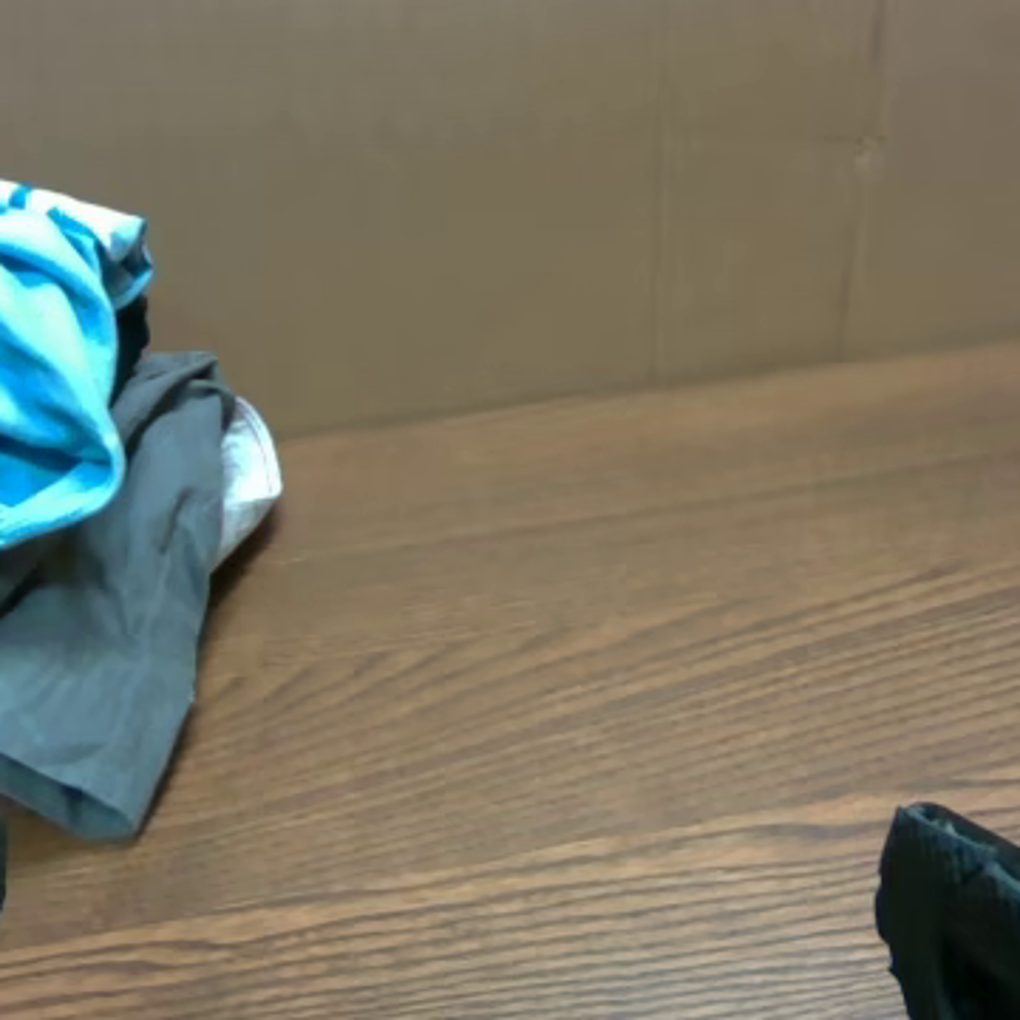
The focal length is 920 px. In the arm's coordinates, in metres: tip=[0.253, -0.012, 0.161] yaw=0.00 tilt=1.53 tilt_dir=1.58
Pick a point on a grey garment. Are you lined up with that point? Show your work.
Grey garment: pixel (52, 709)
Where the gripper would land if it went straight down: below the image
Gap right in the image: about -0.141 m
Gap up in the image: about 0.168 m
Image right, in the arm's axes = (cos(yaw), sin(yaw)) = (cos(0.00), sin(0.00)) = (1.000, 0.000)
Image up, in the arm's axes = (-sin(yaw), cos(yaw)) = (0.000, 1.000)
Move = gap right * image right + gap up * image up = -0.141 * (1.000, 0.000) + 0.168 * (0.000, 1.000) = (-0.141, 0.168) m
New position = tip + move = (0.253, -0.012) + (-0.141, 0.168) = (0.112, 0.156) m
Distance to move = sqrt((-0.141)^2 + 0.168^2) = 0.219 m
Lined up (within 0.02 m)? 0.219 >= 0.02, so no
